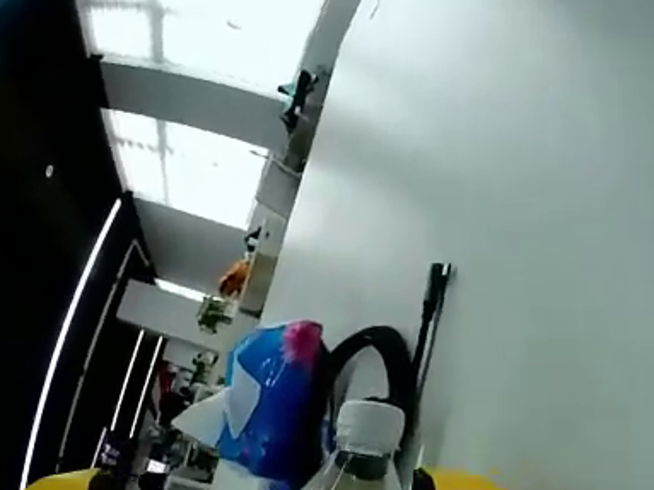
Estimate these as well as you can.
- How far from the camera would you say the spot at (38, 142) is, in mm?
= 2248
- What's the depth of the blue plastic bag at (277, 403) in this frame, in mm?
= 258
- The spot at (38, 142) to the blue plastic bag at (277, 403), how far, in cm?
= 323.6
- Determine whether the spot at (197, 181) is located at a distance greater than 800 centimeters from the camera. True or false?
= False
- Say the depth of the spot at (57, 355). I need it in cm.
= 306.0
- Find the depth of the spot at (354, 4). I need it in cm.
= 178.5
